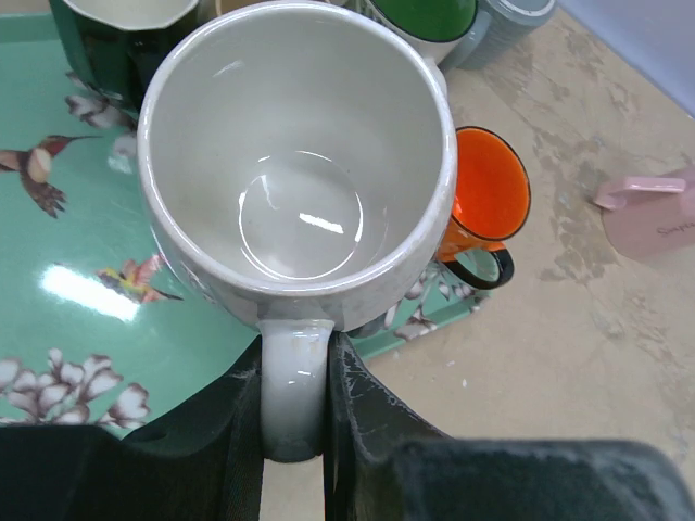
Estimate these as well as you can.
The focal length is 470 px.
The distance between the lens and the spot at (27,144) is 31 cm.
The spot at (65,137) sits 32 cm from the camera.
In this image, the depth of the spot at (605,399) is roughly 47 cm.
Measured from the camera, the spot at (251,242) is 16 cm away.
